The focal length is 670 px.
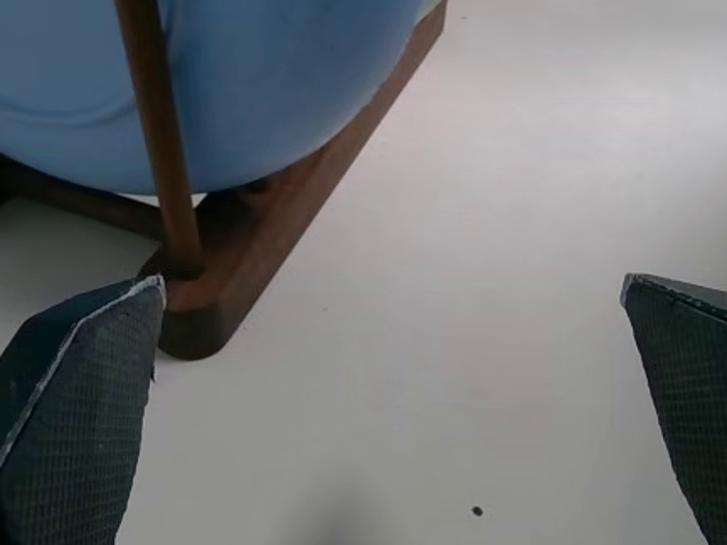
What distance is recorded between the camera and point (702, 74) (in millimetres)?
287

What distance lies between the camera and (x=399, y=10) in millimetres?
123

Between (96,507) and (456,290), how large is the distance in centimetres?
13.0

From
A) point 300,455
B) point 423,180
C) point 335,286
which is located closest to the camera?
point 300,455

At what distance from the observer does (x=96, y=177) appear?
165 millimetres

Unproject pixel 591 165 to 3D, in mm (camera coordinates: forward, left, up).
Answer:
(236, -79, 38)

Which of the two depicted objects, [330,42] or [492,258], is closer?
[330,42]

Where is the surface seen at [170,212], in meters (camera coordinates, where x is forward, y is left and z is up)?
(0.149, 0.044, 0.014)

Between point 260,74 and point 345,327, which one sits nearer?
point 260,74

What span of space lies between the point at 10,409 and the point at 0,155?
6.59 inches

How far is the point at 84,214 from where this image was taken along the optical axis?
0.20 metres

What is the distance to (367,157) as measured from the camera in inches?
9.18

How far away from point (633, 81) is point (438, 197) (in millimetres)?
120

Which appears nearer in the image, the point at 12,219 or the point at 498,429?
the point at 498,429

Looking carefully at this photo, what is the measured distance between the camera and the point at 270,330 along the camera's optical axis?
7.01 inches

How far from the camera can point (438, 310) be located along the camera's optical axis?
0.18 meters

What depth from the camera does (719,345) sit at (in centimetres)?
7.9

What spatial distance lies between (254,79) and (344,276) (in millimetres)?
77

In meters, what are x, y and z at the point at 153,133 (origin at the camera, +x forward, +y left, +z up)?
(0.133, 0.043, 0.028)

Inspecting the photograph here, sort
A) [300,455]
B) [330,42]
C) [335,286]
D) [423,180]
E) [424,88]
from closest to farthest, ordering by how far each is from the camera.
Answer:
[330,42]
[300,455]
[335,286]
[423,180]
[424,88]

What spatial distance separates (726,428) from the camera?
3.09 inches

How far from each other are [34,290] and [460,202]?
13.2 centimetres

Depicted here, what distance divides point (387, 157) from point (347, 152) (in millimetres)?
19
